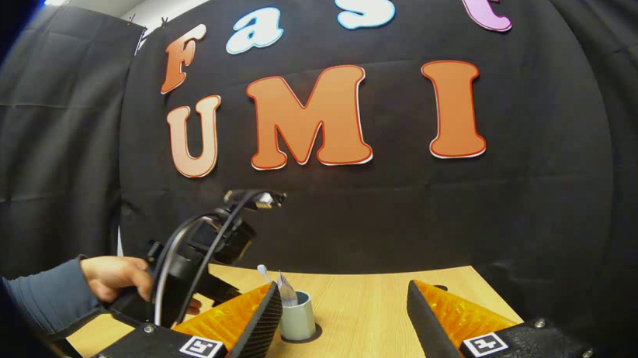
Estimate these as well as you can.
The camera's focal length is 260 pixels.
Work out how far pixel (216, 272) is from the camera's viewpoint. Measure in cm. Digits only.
78.5
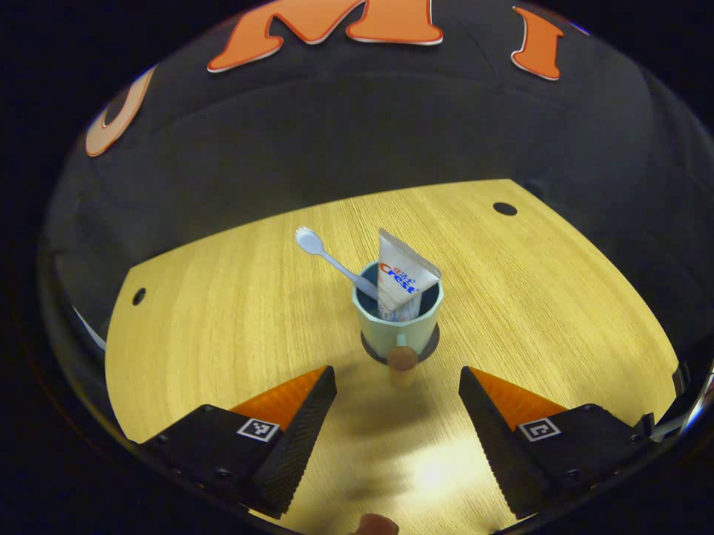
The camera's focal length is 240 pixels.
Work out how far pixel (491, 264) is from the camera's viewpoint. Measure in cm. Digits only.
35.9
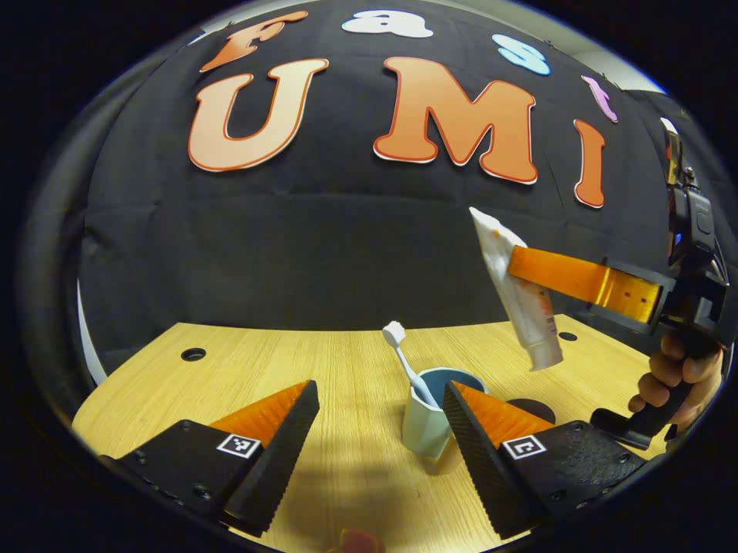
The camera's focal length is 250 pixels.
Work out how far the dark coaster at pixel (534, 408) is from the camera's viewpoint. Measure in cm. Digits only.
25.4
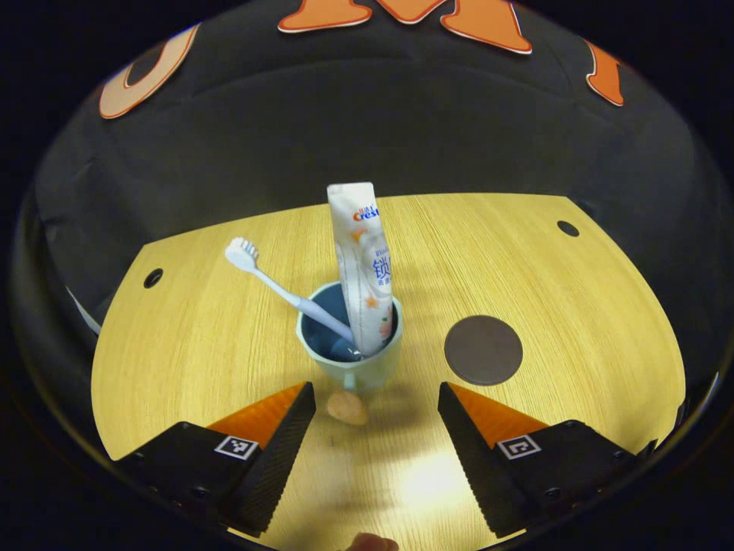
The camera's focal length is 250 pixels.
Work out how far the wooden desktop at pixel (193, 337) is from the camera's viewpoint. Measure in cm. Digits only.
28.1
